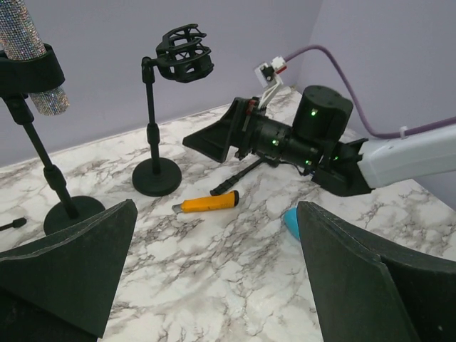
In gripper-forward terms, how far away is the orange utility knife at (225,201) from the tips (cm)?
25.5

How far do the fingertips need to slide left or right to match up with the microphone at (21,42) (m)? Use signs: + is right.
-0.220

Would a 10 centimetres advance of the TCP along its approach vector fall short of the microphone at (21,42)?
Yep.

